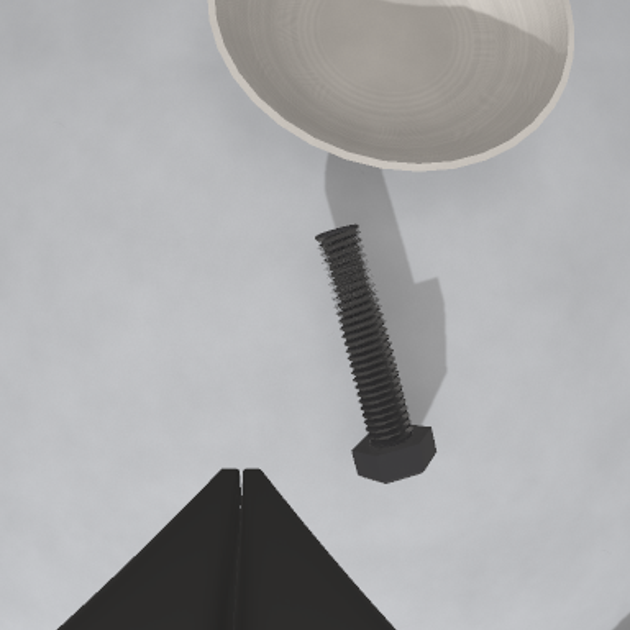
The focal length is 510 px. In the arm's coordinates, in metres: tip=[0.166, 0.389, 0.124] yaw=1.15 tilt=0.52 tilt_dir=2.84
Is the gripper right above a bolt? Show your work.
Bolt: at (373, 368)
Going straight down, the gripper lands at: (271, 392)
Offset right in the picture ≈ 0.043 m
Offset up in the picture ≈ 0.015 m
Picture right, in the arm's axes = (cos(yaw), sin(yaw)) = (cos(1.15), sin(1.15)) = (0.408, 0.913)
Picture up, in the arm's axes = (-sin(yaw), cos(yaw)) = (-0.913, 0.408)
Move = offset right × picture right + offset up × picture up = 0.043 × (0.408, 0.913) + 0.015 × (-0.913, 0.408) = (0.004, 0.045) m
Goal = tip + move = (0.166, 0.389) + (0.004, 0.045) = (0.170, 0.434) m
Length of the move = √(0.004² + 0.045²) = 0.045 m
Lined up (within 0.02 m)? 0.045 ≥ 0.02, so no
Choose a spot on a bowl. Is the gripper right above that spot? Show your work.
Bowl: at (392, 18)
Going straight down, the gripper lands at: (271, 392)
Offset right in the picture ≈ 0.059 m
Offset up in the picture ≈ 0.177 m
Picture right, in the arm's axes = (cos(yaw), sin(yaw)) = (cos(1.15), sin(1.15)) = (0.408, 0.913)
Picture up, in the arm's axes = (-sin(yaw), cos(yaw)) = (-0.913, 0.408)
Move = offset right × picture right + offset up × picture up = 0.059 × (0.408, 0.913) + 0.177 × (-0.913, 0.408) = (-0.138, 0.126) m
Goal = tip + move = (0.166, 0.389) + (-0.138, 0.126) = (0.028, 0.515) m
Length of the move = √((-0.138)² + 0.126²) = 0.187 m
Lined up (within 0.02 m)? 0.187 ≥ 0.02, so no
